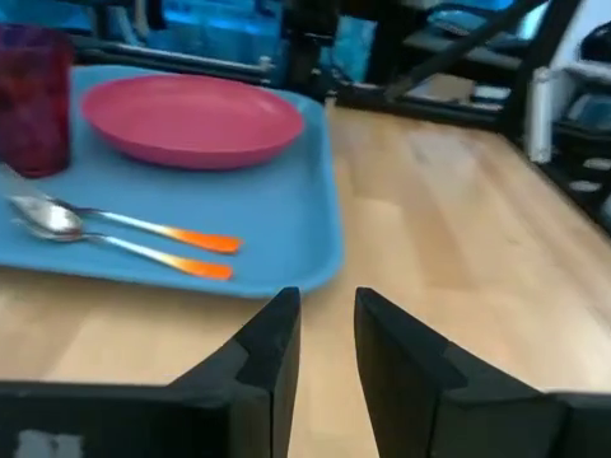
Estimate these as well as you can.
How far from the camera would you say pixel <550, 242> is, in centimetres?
42.3 cm
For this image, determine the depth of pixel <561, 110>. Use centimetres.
74.4 cm
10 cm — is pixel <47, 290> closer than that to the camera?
No
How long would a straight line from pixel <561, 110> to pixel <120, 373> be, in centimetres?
81.5 cm
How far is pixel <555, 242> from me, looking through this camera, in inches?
16.7 in
